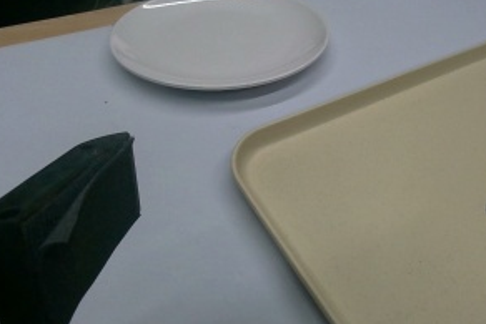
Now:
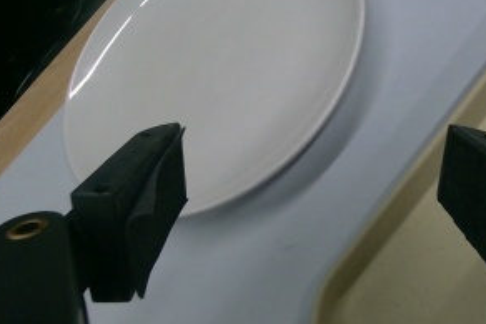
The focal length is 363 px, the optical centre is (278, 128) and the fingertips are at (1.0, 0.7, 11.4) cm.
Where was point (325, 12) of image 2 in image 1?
[300, 42]
